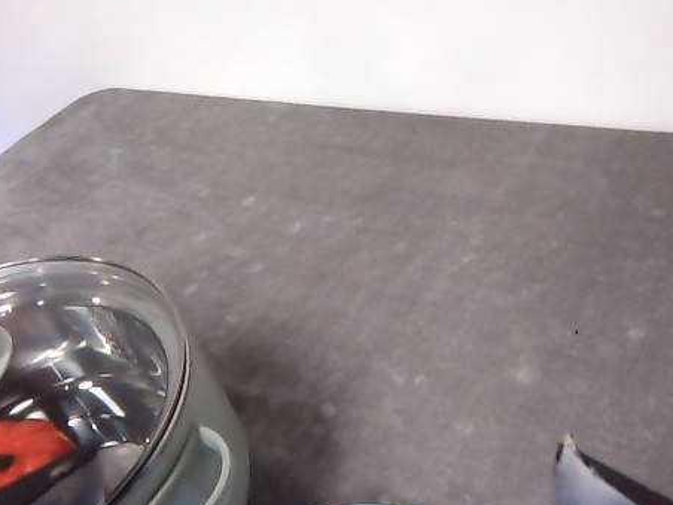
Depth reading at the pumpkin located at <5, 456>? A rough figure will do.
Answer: Approx. 0.38 m
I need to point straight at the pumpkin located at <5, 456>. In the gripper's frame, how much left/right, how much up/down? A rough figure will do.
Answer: Left: 0.18 m, then down: 0.13 m
